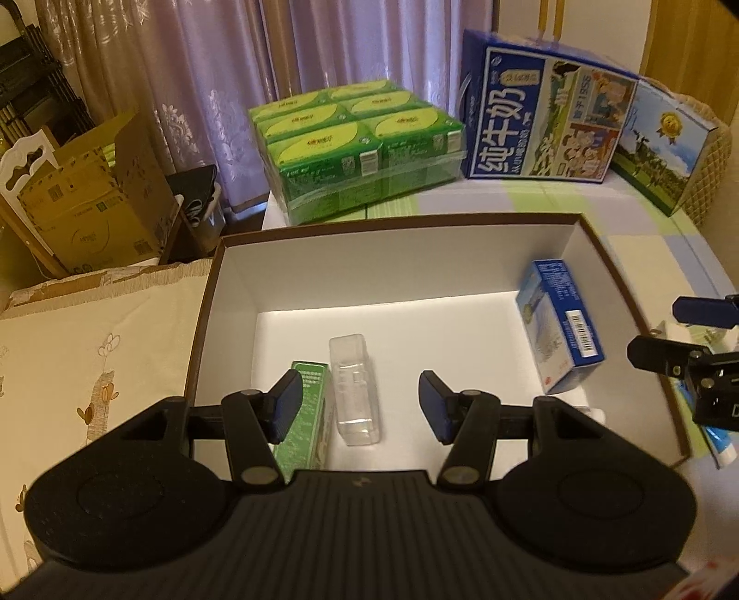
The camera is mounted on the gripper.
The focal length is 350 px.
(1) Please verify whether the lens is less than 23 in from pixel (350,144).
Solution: yes
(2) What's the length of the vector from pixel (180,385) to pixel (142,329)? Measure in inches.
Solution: 8.1
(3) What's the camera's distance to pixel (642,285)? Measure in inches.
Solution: 14.4
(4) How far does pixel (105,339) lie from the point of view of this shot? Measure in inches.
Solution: 27.1
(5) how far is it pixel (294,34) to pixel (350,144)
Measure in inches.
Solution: 40.2
